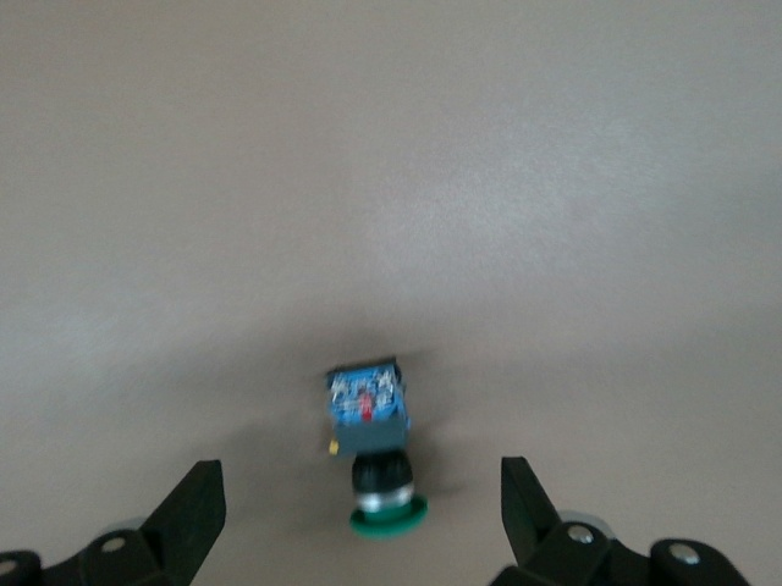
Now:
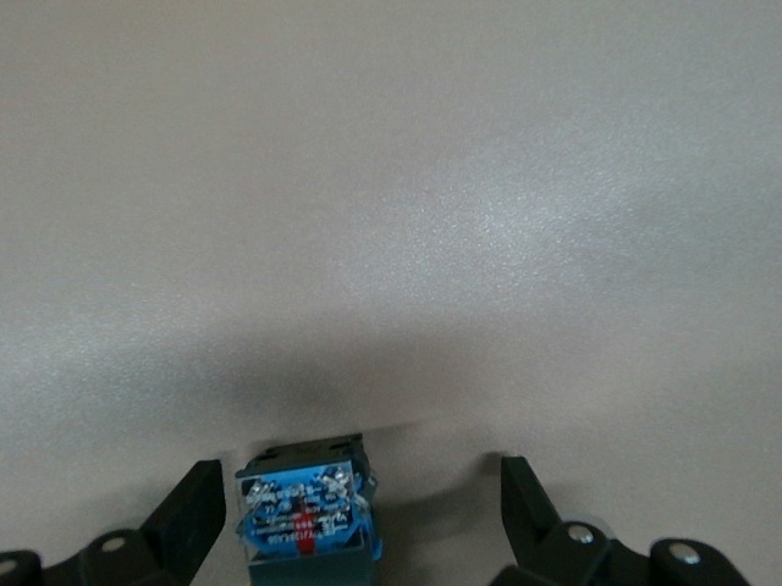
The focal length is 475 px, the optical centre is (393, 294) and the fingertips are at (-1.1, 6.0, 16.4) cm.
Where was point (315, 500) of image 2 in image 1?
[372, 391]
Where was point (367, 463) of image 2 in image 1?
[401, 373]
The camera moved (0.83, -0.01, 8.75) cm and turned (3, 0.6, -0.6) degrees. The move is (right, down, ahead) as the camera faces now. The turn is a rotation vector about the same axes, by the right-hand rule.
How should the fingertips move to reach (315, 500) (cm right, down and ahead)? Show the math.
In image 1: (372, 391)
Lens distortion: small
With the camera's turn undone = (372, 391) rotated by (-3, -0.6, 0.6) degrees = (366, 417)
Shift in y = 417 - 500 = -83 px
Pixels from centre = 417 - 294 = 123 px
Depth = (focal length * move down - pixels from centre * move ahead) / shift = (475 * (-0.01) - 123 * 8.75) / (-83) = (-4.75 - 1076.25) / (-83) = -1081 / (-83) = 13.0 cm
Right of the camera = (x - centre x) * depth / focal length = (315 - 393) * 13.0 / 475 = -2.1 cm
Down from the camera = (y - centre y) * depth / focal length = (500 - 294) * 13.0 / 475 = 5.6 cm
From the fingertips = (right, down, depth) - fingertips = (-2.1, 5.6, 13.0) - (-1.1, 6.0, 16.4) = (-1.0, -0.4, -3.4) cm
Between the fingers? maybe
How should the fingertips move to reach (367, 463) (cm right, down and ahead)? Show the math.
In image 1: (401, 373)
Lens distortion: small
With the camera's turn undone = (401, 373) rotated by (-3, -0.6, 0.6) degrees = (395, 399)
Shift in y = 399 - 463 = -64 px
Pixels from centre = 399 - 294 = 105 px
Depth = (focal length * move down - pixels from centre * move ahead) / shift = (475 * (-0.01) - 105 * 8.75) / (-64) = (-4.75 - 918.75) / (-64) = -923.5 / (-64) = 14.4 cm
Right of the camera = (x - centre x) * depth / focal length = (367 - 393) * 14.4 / 475 = -0.8 cm
Down from the camera = (y - centre y) * depth / focal length = (463 - 294) * 14.4 / 475 = 5.1 cm
From the fingertips = (right, down, depth) - fingertips = (-0.8, 5.1, 14.4) - (-1.1, 6.0, 16.4) = (0.3, -0.9, -2.0) cm
Between the fingers? maybe
